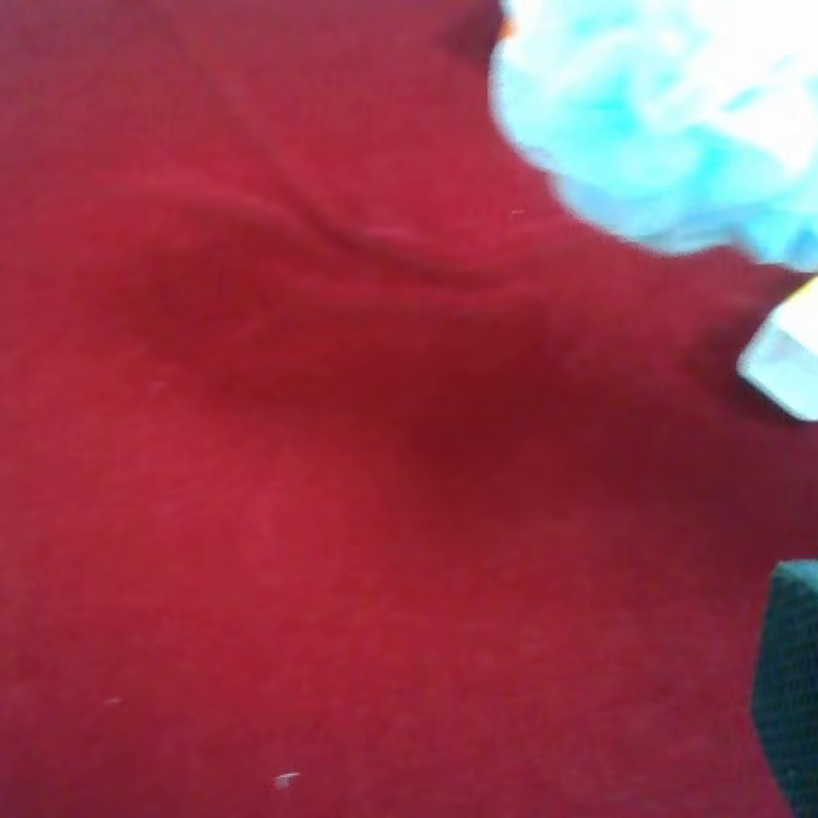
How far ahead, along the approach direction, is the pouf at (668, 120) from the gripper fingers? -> ~7.8 in
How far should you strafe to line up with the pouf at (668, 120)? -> right by 4.0 in
